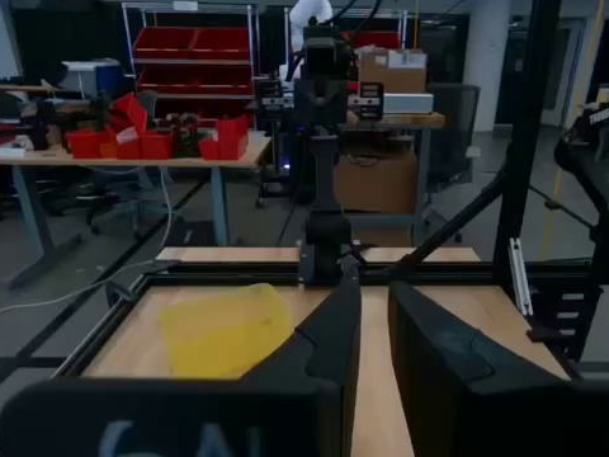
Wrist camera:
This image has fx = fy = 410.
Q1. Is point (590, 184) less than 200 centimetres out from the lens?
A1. yes

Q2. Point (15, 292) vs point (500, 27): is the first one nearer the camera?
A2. yes

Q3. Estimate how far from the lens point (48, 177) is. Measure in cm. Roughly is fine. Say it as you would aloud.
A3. three hundred seventy-one centimetres

